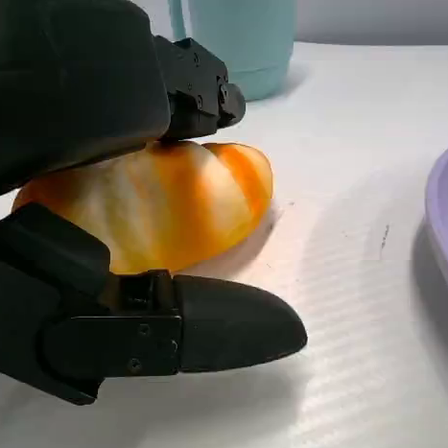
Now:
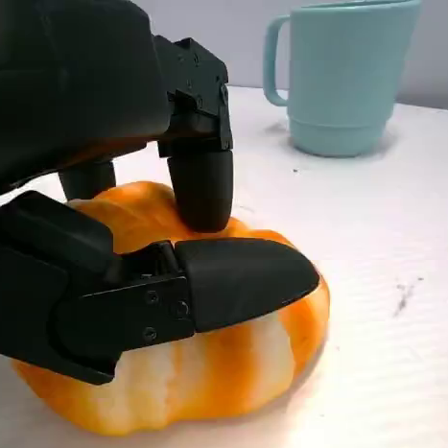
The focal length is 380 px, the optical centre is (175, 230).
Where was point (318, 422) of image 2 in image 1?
hidden
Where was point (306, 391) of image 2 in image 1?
hidden
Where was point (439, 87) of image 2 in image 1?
[368, 27]
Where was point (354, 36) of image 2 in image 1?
out of view
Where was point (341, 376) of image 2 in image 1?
hidden
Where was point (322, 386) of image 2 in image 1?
hidden
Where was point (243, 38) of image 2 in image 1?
out of view
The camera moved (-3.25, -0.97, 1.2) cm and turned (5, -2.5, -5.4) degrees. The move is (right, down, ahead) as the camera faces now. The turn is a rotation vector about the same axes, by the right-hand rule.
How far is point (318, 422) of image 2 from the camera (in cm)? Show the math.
Same point in image 1: hidden, so can't triangulate
Estimated depth ≈ 11.4 cm
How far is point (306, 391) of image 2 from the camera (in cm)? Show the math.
Same point in image 1: hidden, so can't triangulate
Estimated depth ≈ 12.3 cm
